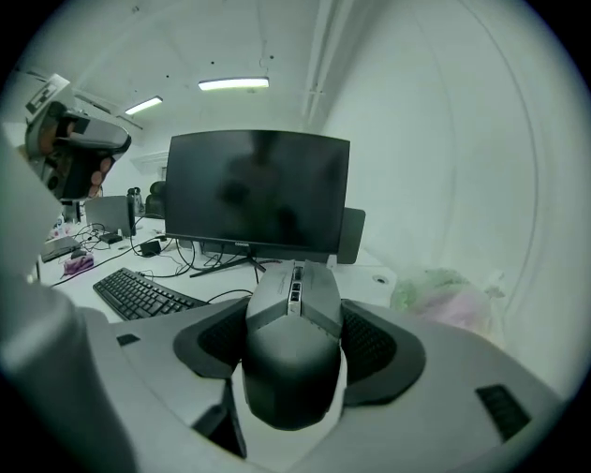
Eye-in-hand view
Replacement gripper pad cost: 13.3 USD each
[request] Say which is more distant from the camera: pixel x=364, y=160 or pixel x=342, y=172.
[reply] pixel x=364, y=160
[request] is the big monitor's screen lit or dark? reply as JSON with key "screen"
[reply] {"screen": "dark"}
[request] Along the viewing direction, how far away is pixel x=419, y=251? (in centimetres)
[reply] 49.1
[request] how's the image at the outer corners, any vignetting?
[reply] yes, corners go black
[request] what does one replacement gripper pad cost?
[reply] 13.3 USD
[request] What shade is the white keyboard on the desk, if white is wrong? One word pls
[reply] Black
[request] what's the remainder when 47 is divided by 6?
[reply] 5
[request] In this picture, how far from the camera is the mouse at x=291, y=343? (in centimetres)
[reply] 7.4
